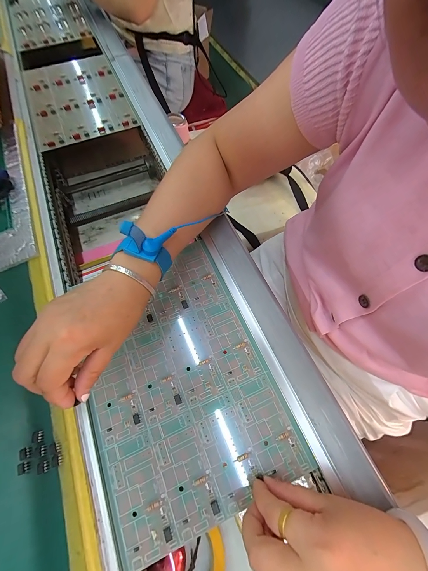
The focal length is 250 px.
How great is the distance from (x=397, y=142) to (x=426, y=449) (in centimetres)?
70.8

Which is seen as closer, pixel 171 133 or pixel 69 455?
pixel 69 455

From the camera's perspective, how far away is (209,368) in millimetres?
272

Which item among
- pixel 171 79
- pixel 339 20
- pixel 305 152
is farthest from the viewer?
pixel 171 79

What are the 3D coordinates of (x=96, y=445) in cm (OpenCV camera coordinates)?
(-11.5, 15.6, 24.0)

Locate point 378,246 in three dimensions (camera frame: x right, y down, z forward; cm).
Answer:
(16.0, -3.8, 23.9)

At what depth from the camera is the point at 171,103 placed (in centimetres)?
84.7

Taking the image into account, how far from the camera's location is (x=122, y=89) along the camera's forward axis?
0.502 meters

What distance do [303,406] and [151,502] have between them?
16.6 centimetres

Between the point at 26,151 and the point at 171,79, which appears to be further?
the point at 171,79

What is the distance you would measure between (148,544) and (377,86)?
415mm

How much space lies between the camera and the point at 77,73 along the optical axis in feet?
1.688

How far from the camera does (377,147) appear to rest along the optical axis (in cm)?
20.2

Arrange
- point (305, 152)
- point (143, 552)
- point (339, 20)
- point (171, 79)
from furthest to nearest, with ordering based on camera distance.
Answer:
point (171, 79) → point (305, 152) → point (143, 552) → point (339, 20)

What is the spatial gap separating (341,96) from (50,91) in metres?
0.582

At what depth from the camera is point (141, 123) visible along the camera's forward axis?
45.7 centimetres

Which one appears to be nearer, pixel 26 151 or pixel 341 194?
pixel 341 194

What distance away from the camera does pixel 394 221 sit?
219 mm

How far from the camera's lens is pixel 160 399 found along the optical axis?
25.9 centimetres

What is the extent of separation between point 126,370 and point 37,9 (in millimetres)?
978

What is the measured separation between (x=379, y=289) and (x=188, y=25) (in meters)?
0.981

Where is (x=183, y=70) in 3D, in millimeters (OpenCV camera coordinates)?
(-101, -703, 803)

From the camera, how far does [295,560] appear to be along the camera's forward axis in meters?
0.158
